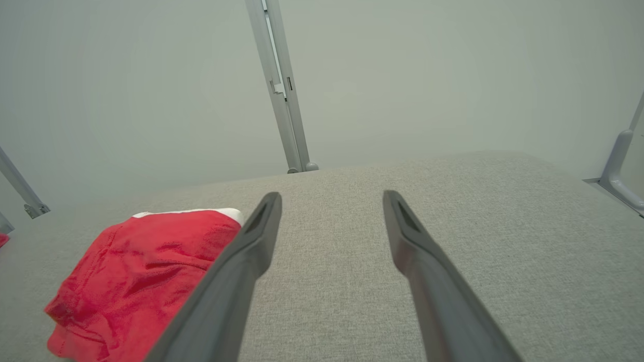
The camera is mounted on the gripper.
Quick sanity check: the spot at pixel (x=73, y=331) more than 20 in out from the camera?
No.

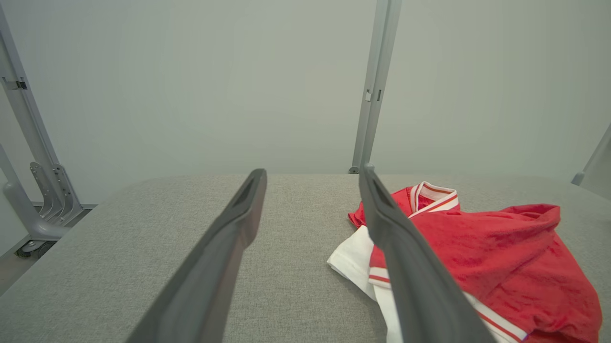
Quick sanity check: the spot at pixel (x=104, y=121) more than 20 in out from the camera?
Yes.

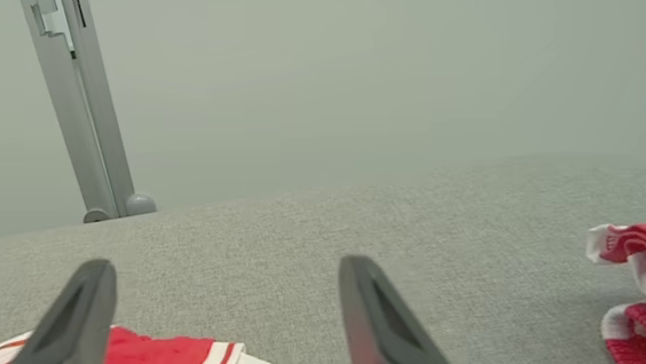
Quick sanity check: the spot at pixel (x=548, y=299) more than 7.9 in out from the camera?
Yes.

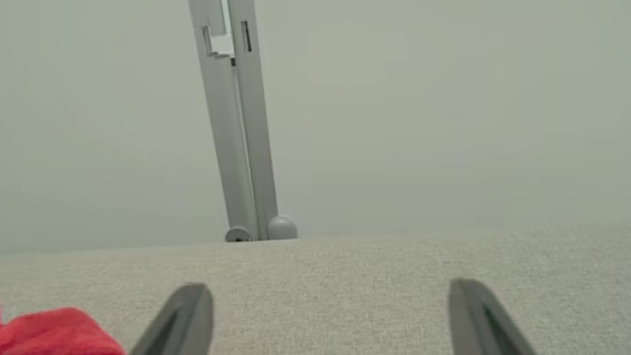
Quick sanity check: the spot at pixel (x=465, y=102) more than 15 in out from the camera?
Yes.

